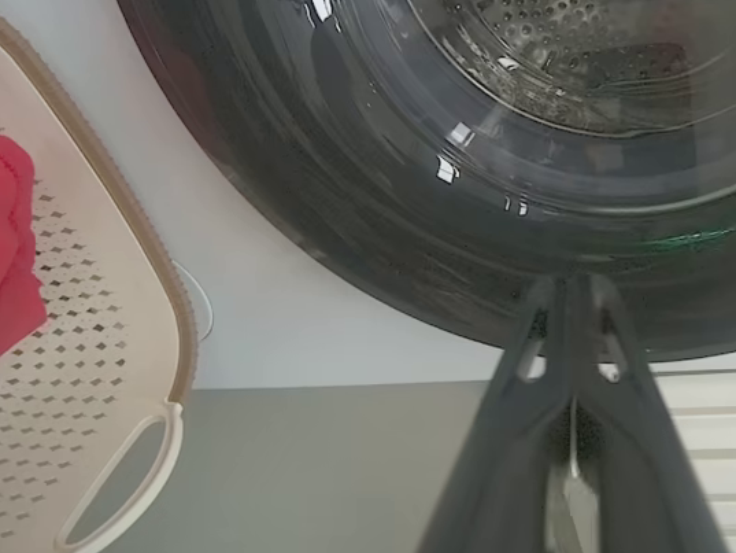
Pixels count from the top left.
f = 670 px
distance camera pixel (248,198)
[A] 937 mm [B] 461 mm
B
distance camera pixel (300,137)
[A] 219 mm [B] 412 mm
B
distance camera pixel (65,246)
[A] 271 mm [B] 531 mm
B
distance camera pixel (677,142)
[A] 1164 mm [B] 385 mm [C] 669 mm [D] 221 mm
B
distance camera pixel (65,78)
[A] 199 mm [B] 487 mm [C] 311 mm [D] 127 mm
B
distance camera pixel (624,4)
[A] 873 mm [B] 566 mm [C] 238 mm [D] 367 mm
D
